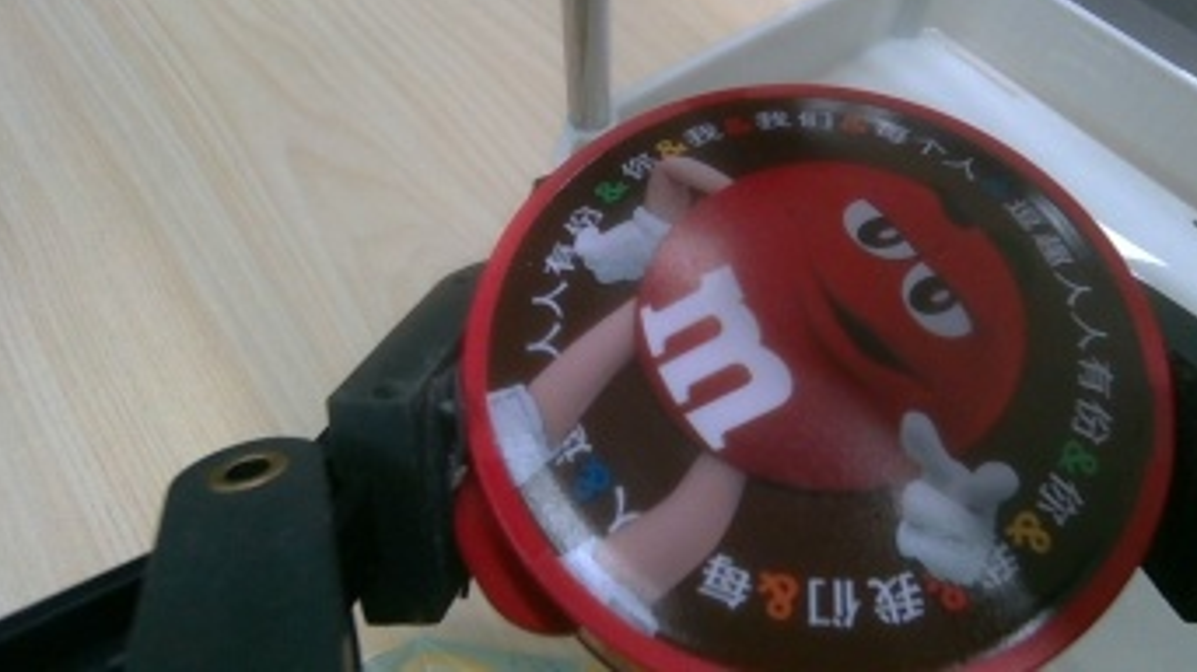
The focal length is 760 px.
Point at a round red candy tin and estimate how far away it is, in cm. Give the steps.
Position in the image: (813, 365)
Edges: (463, 377), (1167, 377)
Span in pixels = 1167 - 463 = 704 px
Real span: about 6.8 cm
Distance = focal length * real span / span in pixels = 760 * 6.8 / 704 = 7.3 cm
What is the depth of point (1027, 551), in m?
0.065
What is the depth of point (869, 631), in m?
0.061
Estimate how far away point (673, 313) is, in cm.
7.6
